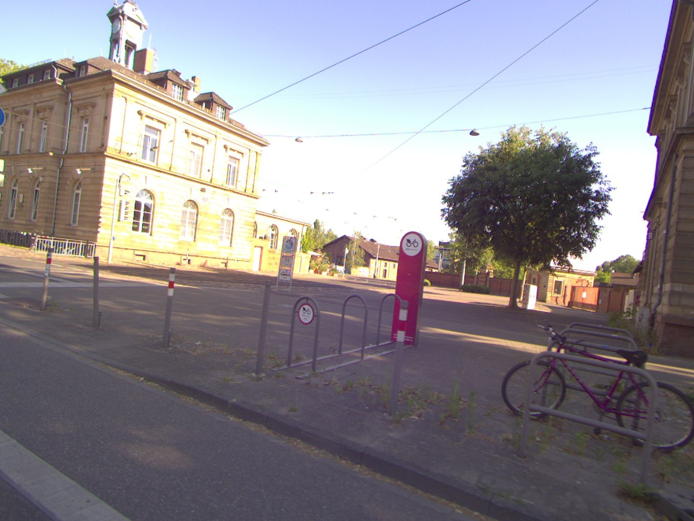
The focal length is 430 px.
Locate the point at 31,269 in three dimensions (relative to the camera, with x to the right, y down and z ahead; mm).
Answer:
(-10972, 310, 15375)

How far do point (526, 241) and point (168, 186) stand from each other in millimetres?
22404

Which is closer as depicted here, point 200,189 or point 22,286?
point 22,286

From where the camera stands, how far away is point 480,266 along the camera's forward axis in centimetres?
4715

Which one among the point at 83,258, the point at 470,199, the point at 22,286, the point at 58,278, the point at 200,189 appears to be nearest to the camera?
the point at 22,286

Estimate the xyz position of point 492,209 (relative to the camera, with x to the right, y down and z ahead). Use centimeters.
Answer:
(867, -294, 2516)

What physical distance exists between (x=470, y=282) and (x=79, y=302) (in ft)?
176

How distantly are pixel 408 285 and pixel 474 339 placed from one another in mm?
2628

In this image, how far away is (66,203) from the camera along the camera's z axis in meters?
27.5

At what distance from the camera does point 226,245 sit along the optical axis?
110 ft

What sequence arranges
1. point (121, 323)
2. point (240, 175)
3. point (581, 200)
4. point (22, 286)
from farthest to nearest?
point (240, 175) → point (581, 200) → point (22, 286) → point (121, 323)

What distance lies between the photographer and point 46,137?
94.0ft

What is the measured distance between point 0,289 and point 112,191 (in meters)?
17.7

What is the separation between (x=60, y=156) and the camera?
2780 centimetres

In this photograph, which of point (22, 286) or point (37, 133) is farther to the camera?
point (37, 133)

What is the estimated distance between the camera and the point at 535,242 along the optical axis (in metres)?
21.4

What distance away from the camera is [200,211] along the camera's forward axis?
3114 centimetres

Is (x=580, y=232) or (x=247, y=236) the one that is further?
(x=247, y=236)

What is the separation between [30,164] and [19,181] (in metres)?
1.80

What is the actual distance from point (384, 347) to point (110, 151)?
24334 mm

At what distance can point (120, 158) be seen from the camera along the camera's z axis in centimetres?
2596

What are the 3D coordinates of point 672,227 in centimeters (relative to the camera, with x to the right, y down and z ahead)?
(862, -83, 1100)

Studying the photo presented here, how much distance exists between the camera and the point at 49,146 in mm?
28371
